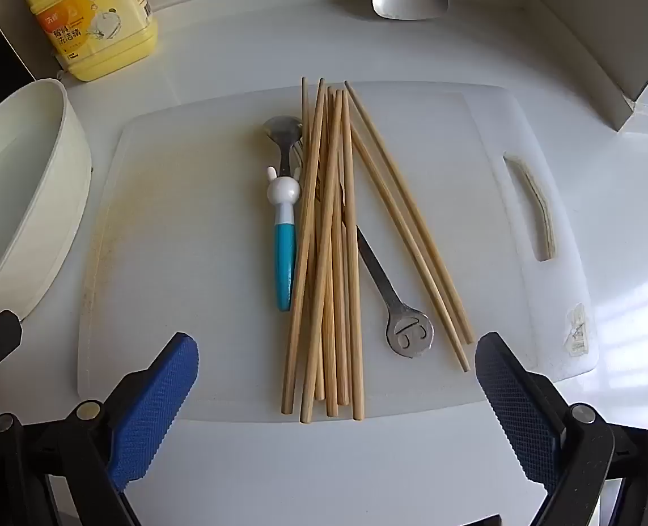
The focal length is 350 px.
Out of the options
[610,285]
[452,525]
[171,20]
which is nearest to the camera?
[452,525]

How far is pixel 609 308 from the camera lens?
0.208m

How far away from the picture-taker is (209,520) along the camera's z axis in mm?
177

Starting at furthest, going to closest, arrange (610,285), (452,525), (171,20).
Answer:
(171,20) → (610,285) → (452,525)

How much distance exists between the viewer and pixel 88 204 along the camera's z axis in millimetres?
274

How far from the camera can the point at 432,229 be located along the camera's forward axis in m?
0.232

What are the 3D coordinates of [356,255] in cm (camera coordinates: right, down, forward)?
(2.0, -0.5, 21.6)

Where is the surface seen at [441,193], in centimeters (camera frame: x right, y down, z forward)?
(8.6, -5.1, 24.2)

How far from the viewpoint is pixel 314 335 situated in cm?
19.6

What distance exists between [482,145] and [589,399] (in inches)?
8.68

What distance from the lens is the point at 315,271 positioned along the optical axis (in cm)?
20.9

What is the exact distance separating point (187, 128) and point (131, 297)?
0.514 ft

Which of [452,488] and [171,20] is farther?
[171,20]

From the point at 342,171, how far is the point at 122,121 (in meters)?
0.262

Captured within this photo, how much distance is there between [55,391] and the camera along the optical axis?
0.214 metres

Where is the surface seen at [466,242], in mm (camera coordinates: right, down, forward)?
(99, -14, 228)

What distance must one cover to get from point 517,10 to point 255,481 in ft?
2.116

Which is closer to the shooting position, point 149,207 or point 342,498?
point 342,498

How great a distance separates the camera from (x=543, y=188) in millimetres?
242

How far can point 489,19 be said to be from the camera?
349 millimetres

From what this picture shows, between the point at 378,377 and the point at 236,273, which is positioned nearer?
the point at 378,377

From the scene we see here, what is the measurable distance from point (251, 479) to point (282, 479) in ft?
0.066

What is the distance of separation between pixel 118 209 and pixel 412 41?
0.348m
